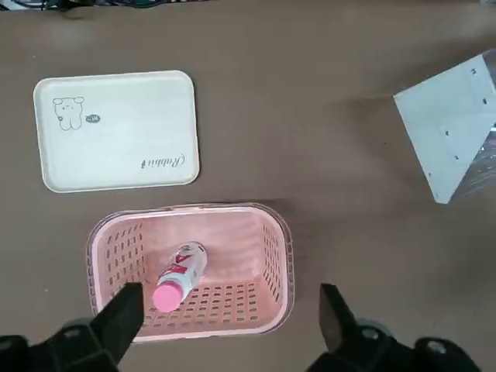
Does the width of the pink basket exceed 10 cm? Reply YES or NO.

YES

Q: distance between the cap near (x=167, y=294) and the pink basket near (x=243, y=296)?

Best guess: 18.2 cm.

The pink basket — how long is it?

29.5 cm end to end.

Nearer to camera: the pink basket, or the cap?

That's the cap.

